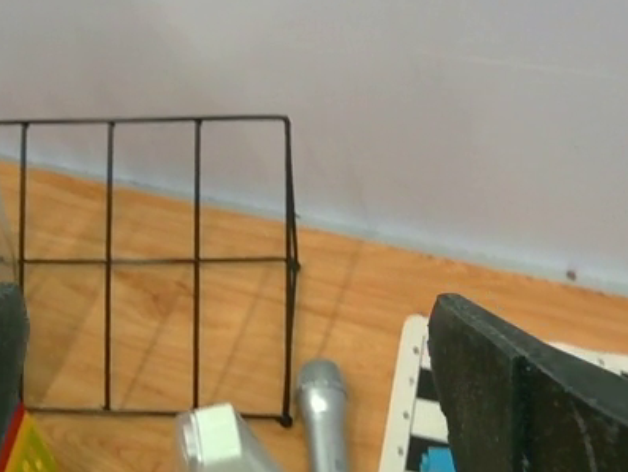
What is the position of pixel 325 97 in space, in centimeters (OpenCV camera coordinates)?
(1.0, -14.7, 72.2)

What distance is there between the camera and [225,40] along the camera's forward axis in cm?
70.7

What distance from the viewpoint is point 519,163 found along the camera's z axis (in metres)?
0.71

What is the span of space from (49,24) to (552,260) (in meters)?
0.63

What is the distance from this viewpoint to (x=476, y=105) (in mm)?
680

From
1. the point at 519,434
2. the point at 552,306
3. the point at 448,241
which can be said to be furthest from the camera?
the point at 448,241

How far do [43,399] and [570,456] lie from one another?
2.145 feet

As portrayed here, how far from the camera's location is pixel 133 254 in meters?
0.79

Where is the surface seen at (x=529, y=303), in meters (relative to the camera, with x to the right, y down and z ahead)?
(0.225, 0.070, 0.741)

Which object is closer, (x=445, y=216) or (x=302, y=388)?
(x=302, y=388)

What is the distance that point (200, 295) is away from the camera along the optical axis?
0.75 metres

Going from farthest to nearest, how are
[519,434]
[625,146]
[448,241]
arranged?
[448,241] → [625,146] → [519,434]

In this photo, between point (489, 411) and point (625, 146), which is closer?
point (489, 411)

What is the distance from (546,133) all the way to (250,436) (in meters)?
0.43

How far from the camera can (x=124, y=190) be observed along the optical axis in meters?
0.87

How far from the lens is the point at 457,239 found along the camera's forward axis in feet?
2.63

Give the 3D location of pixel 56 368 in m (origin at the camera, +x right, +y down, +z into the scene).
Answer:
(-0.265, 0.135, 0.677)

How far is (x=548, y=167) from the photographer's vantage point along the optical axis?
70.7 cm

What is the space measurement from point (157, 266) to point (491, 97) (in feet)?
1.32

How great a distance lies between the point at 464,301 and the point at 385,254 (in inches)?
25.98

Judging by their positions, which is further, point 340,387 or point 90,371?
point 90,371

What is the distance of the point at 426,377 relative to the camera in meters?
0.68

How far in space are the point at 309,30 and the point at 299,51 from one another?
2.6cm
